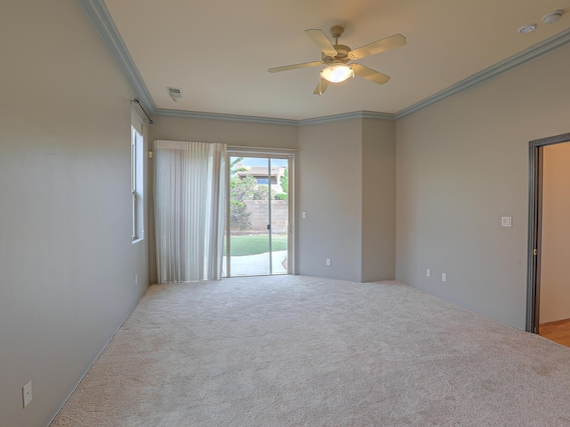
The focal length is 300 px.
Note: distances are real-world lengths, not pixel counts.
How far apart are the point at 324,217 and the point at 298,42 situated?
3067 mm

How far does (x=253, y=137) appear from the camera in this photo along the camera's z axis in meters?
5.28

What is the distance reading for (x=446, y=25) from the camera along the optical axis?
253cm

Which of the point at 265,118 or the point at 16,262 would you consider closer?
the point at 16,262

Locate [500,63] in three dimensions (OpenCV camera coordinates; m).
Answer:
(2.33, -1.63, 3.15)

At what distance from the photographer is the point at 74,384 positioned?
7.00 ft

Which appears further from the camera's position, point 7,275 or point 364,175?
point 364,175

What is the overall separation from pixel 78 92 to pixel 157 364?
7.24 ft

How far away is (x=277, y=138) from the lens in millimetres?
5379

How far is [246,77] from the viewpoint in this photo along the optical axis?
3606 mm

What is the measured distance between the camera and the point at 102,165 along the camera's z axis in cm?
266

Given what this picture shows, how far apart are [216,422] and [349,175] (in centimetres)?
411

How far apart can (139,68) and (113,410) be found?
333 cm

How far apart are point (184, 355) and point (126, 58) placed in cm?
300

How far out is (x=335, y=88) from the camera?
12.9 ft

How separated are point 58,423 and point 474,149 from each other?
15.2 ft

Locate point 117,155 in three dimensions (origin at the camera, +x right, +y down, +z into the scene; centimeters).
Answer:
(-172, -60, 308)

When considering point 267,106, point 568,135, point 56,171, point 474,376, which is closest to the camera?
point 56,171

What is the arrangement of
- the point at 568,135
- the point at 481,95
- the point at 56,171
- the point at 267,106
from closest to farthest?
the point at 56,171 → the point at 568,135 → the point at 481,95 → the point at 267,106

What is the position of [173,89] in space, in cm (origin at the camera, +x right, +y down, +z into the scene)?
(-150, -168, 402)

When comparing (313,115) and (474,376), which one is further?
(313,115)

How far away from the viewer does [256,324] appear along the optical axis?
3.30m

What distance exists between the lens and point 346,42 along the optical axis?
2.84 meters
